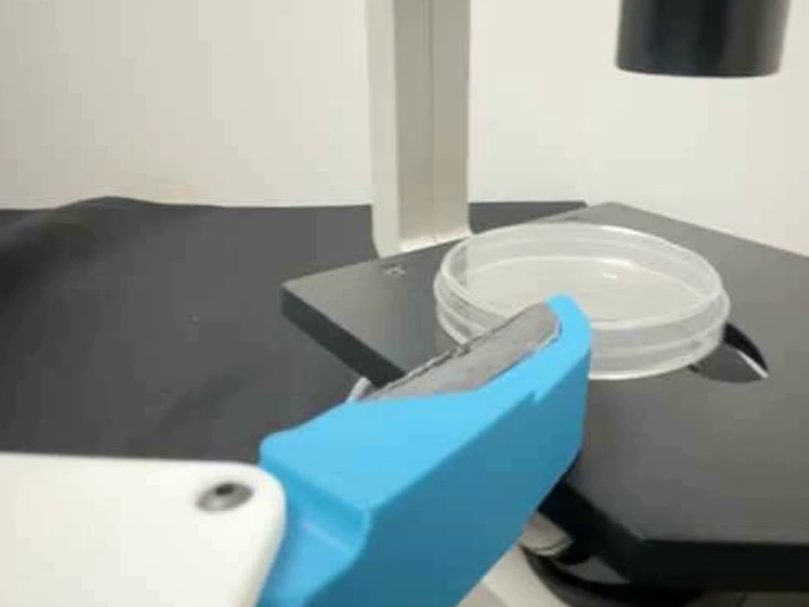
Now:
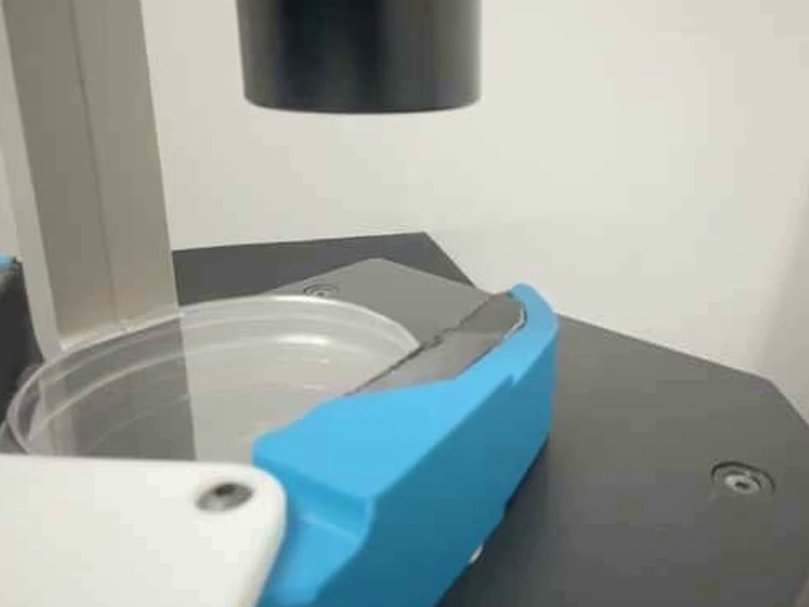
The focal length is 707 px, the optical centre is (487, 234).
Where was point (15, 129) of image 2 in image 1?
[388, 145]
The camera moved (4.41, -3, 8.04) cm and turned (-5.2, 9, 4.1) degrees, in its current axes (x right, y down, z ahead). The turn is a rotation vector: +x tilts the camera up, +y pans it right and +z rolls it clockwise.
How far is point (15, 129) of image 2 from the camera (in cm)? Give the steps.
Match in image 1: (388, 145)
Lens distortion: too large to triangulate
Estimated depth ≈ 20.8 cm
